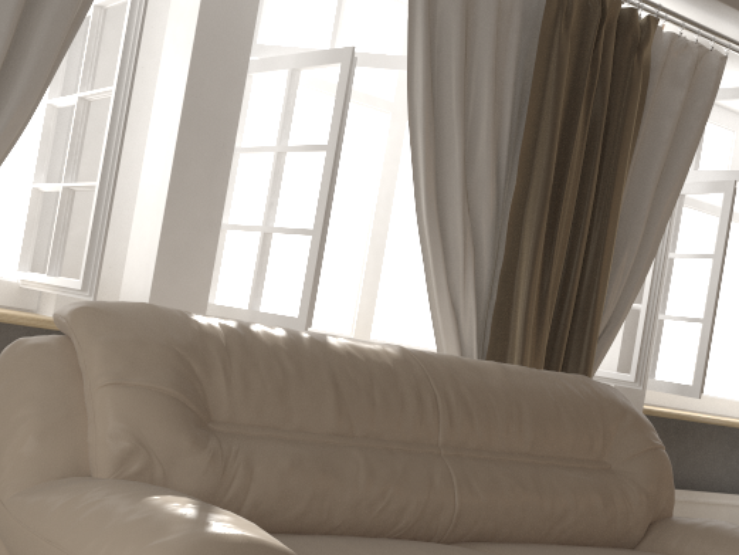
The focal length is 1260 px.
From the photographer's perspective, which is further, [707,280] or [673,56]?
[707,280]

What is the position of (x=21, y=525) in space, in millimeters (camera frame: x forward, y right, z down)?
(2377, -651, 466)

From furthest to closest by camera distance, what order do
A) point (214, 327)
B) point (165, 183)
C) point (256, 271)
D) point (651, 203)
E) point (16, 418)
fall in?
point (651, 203)
point (256, 271)
point (165, 183)
point (214, 327)
point (16, 418)

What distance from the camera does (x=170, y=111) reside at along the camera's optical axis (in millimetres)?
3921

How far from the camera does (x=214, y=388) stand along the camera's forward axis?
2723 mm

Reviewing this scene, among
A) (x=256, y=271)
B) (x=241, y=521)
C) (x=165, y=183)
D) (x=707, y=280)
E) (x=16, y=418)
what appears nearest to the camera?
(x=241, y=521)

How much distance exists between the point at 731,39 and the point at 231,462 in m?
2.95

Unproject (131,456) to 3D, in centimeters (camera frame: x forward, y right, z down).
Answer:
(252, -48, 36)

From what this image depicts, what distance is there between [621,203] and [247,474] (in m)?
2.29

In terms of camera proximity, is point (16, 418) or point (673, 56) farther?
point (673, 56)

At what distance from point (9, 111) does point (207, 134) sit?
0.84m

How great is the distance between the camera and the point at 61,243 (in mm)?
3796

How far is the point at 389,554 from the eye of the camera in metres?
2.53

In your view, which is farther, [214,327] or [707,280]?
[707,280]

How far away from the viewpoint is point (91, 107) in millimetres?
4081

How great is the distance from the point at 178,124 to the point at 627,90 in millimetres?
1579

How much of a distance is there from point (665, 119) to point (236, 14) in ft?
5.46

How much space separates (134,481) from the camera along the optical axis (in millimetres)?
2387

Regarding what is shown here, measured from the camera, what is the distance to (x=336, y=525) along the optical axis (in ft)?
9.18

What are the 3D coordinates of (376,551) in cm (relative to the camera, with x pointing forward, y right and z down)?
(254, 1, 56)

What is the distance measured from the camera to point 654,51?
4.57 meters

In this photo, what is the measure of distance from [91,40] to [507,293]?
152cm

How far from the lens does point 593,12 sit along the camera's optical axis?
426cm
